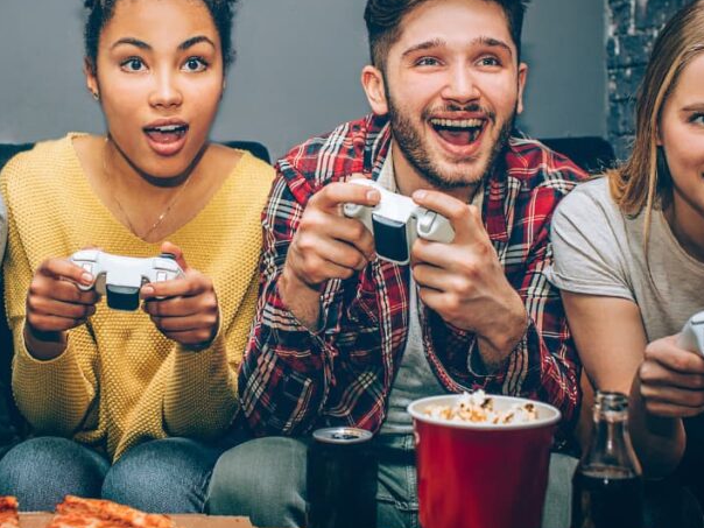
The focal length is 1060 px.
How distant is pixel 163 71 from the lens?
6.17ft

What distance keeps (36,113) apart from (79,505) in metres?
0.81

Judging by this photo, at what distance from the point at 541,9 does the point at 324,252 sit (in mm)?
634

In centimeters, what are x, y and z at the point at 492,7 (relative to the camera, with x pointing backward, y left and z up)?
(-191, -25, 46)

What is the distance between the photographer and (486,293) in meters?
1.82

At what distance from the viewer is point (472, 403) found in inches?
51.3

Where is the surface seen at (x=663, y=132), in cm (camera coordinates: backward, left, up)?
(-187, -54, 23)

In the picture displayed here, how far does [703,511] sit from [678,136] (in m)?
0.63

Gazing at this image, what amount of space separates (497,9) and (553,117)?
24 cm

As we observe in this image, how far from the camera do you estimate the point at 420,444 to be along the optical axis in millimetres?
1244

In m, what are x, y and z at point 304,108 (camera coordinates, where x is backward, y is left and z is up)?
(-1.98, 0.09, 0.29)

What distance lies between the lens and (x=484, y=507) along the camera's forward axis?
121cm

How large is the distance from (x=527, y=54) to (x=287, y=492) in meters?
0.90

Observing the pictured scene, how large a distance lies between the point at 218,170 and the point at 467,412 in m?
0.85

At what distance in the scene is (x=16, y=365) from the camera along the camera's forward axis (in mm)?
1855

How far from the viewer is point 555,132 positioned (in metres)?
2.03

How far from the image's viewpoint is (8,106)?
1.92 metres

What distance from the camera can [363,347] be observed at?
1.91 m
